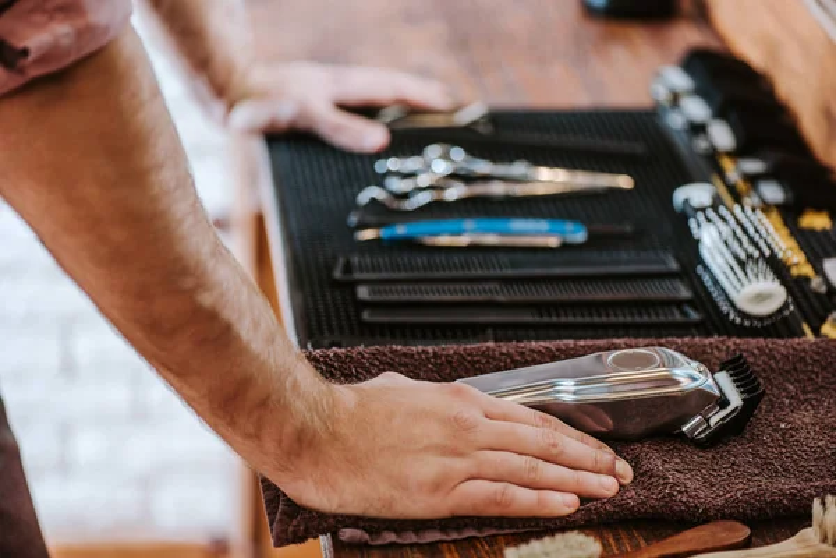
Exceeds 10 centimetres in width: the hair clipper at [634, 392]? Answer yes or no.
No.
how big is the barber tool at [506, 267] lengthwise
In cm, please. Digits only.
18.6
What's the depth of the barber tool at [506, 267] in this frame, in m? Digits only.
0.872
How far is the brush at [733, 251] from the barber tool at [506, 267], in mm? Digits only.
123
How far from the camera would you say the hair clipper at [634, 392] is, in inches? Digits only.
28.9
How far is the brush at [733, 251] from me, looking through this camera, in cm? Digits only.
85.8
